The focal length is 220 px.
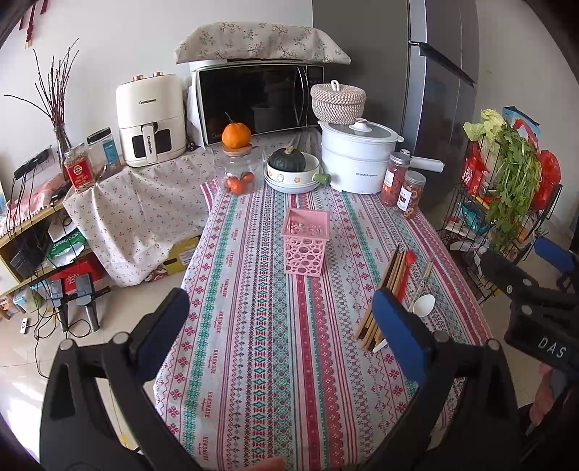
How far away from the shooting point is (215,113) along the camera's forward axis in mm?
587

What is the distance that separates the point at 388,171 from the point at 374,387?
0.501 m

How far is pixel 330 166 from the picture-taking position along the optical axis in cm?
60.5

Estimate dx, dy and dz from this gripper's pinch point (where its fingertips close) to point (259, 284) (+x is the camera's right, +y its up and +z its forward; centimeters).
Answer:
(-3.6, -6.8, 26.6)

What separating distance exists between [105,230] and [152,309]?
325mm

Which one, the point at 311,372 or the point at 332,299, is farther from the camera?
the point at 332,299

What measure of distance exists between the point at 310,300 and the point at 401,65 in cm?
79.7

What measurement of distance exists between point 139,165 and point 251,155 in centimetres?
37.3

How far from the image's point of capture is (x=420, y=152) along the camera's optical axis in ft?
2.244

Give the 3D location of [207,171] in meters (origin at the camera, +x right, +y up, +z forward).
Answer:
(-0.246, 0.195, 0.723)

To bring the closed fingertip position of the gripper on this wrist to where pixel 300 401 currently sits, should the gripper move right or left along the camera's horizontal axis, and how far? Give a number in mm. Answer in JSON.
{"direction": "right", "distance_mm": 28}

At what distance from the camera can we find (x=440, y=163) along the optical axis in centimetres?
57.9

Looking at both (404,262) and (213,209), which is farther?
(213,209)

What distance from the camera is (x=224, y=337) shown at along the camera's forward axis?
31.2 cm

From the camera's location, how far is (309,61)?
0.607 m

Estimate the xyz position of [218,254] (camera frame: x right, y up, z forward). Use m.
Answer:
(-0.126, -0.056, 0.448)

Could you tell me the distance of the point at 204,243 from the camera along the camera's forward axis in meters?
0.477

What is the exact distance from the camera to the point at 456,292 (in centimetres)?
33.1

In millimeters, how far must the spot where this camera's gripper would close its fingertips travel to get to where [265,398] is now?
221

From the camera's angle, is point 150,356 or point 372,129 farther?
point 372,129

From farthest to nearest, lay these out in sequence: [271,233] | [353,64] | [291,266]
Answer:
[353,64] > [271,233] > [291,266]

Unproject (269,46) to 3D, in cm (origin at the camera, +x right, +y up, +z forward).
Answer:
(-3.2, 55.0, 50.9)

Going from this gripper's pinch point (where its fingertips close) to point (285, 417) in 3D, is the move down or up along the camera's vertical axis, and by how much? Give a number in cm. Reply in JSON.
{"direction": "down", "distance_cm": 21.2}

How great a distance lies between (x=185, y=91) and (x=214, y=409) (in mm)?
862

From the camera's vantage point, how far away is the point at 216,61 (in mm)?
484

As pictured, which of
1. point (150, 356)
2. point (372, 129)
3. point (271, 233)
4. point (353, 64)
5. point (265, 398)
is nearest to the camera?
point (150, 356)

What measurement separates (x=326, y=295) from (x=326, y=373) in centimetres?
14.2
